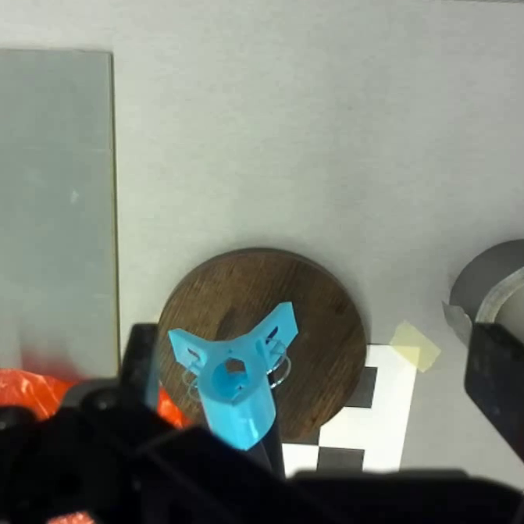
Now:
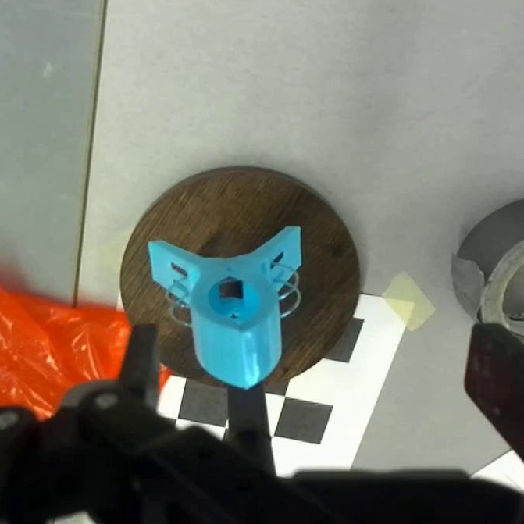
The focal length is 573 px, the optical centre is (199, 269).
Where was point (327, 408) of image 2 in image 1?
[359, 453]
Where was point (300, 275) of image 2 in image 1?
[310, 335]
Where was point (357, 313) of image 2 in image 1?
[368, 362]
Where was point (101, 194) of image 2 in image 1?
[130, 289]
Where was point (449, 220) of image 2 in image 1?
[435, 270]
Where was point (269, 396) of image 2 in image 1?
[298, 448]
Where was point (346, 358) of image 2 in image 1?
[368, 404]
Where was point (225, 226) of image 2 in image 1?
[238, 302]
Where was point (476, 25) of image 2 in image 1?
[423, 108]
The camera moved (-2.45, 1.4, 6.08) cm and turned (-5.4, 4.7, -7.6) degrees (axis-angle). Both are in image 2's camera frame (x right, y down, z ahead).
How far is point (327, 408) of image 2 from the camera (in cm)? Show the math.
Same point in image 1: (359, 453)
Lens distortion: small
With the camera's turn undone = (359, 453) rotated by (5.4, -4.7, 7.6) degrees = (285, 408)
Parallax in x = 285 − 327 = -42 px
Pixels from centre = 285 − 199 = 86 px
Depth = (focal length × move right − pixels from centre × move ahead) ÷ parallax = (573 × (-2.45) − 86 × 6.08) ÷ (-42) = (-1403.85 − 522.88) ÷ (-42) = -1926.73 ÷ (-42) = 45.9 cm
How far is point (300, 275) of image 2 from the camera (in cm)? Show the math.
Same point in image 1: (310, 335)
Lens distortion: small
With the camera's turn undone = (310, 335) rotated by (5.4, -4.7, 7.6) degrees = (255, 291)
Parallax in x = 255 − 300 = -45 px
Pixels from centre = 255 − 199 = 56 px
Depth = (focal length × move right − pixels from centre × move ahead) ÷ parallax = (573 × (-2.45) − 56 × 6.08) ÷ (-45) = (-1403.85 − 340.48) ÷ (-45) = -1744.33 ÷ (-45) = 38.8 cm
